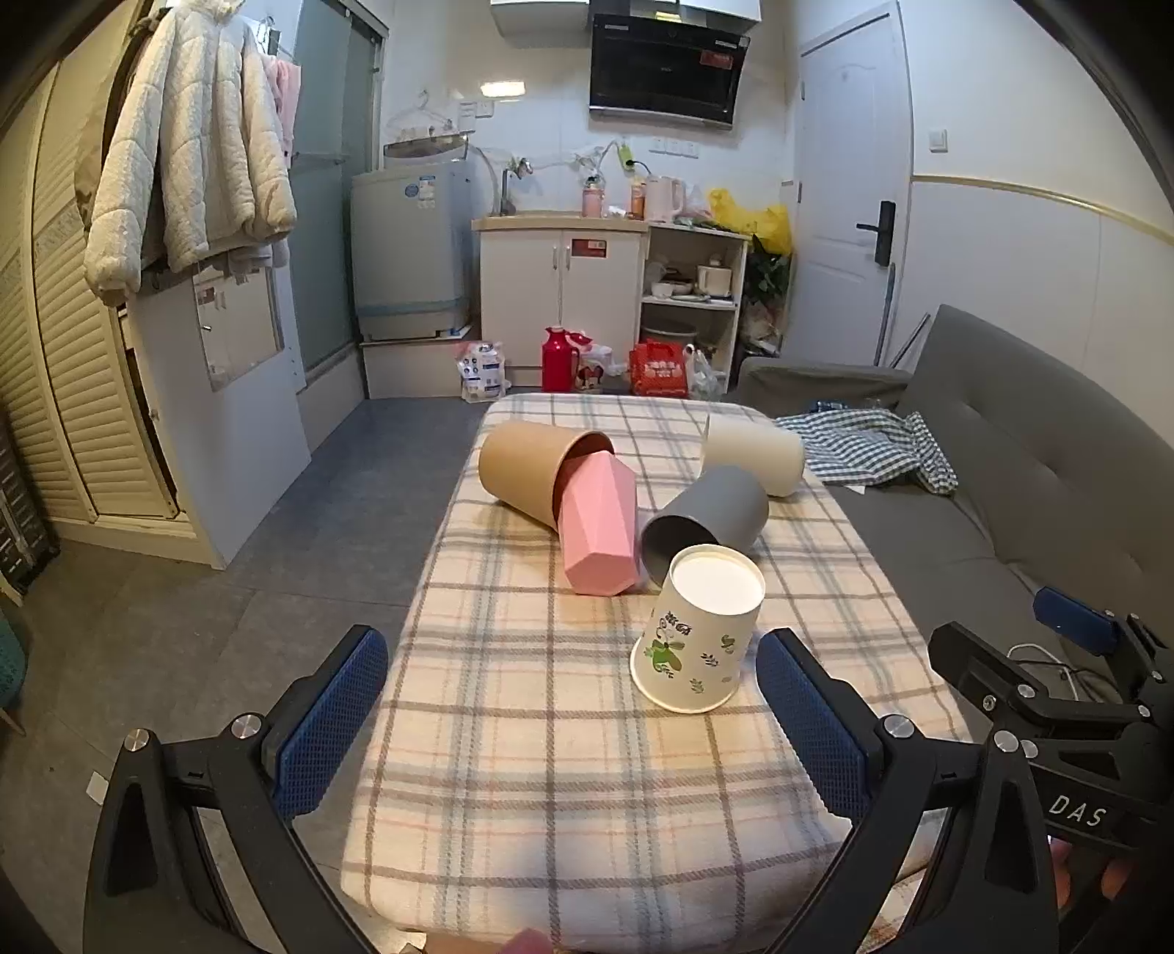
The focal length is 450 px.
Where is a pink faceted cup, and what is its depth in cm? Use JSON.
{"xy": [596, 525], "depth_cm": 30.6}
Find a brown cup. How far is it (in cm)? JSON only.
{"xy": [536, 462], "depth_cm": 34.0}
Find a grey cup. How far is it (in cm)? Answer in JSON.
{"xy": [707, 518], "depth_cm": 28.8}
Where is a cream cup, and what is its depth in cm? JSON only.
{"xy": [756, 448], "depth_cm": 40.1}
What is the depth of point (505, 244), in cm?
170.0
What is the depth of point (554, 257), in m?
1.74
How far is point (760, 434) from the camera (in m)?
0.40
